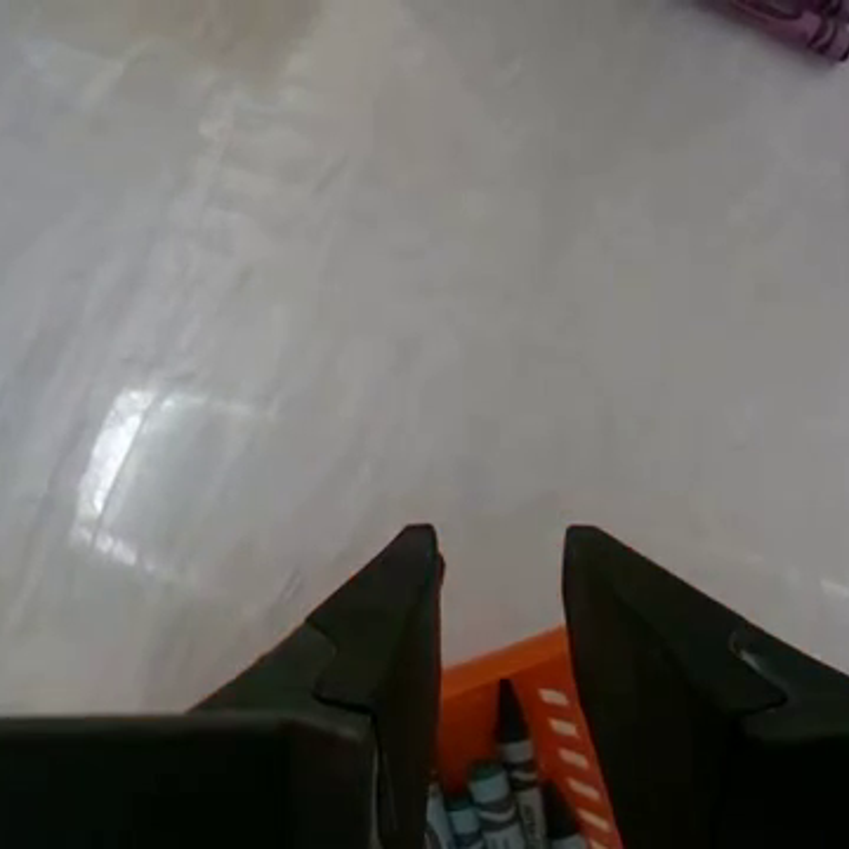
To bring the jaws onto the orange tray at x=522, y=751 vertically in the wrist view, the gripper should travel 7 cm down.
Along the gripper's pointing direction, the orange tray at x=522, y=751 lies ahead of the fingertips by 4 cm.
The side offset from the fingertips to the orange tray at x=522, y=751 works out to 1 cm to the right.
